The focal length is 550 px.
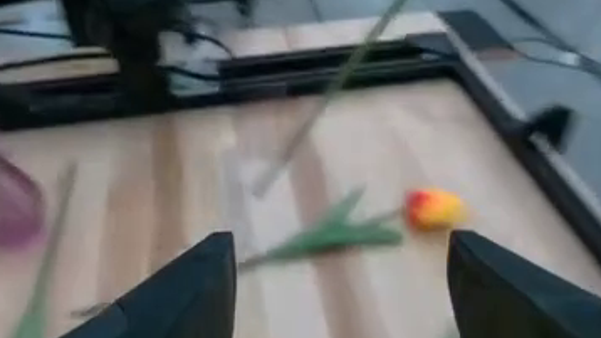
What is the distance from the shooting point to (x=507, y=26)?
2633 millimetres

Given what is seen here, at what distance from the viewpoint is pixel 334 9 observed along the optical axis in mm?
2822

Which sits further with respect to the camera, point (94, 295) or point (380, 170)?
point (380, 170)

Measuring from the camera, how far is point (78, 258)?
18.08 inches

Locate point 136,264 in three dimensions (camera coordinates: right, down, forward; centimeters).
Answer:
(-13.7, 8.0, 45.4)

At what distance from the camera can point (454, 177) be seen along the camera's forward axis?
531 mm

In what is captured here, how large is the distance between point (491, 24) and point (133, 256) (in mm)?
2558

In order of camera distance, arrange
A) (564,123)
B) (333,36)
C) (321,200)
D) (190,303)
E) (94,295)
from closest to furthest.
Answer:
(190,303) → (94,295) → (321,200) → (564,123) → (333,36)

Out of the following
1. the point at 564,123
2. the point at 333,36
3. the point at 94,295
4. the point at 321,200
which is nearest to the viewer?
the point at 94,295

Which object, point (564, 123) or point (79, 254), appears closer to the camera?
point (79, 254)

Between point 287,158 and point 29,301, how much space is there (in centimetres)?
26.5

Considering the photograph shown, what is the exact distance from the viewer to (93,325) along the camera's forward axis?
6.7 centimetres

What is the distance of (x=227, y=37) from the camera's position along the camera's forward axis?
732mm

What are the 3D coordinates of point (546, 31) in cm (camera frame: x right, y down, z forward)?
(116.5, -65.2, 258.3)

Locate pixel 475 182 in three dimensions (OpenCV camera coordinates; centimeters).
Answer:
(16.8, 1.3, 52.4)

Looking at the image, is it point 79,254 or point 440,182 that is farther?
point 440,182

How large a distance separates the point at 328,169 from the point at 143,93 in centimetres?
22.6

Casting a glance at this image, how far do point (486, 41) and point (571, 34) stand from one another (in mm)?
425

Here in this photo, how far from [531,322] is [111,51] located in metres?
0.564

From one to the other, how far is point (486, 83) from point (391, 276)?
0.295 m

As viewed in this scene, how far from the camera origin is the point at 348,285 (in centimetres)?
43.4

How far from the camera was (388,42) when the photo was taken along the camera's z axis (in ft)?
2.287

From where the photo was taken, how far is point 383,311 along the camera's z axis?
0.415 m
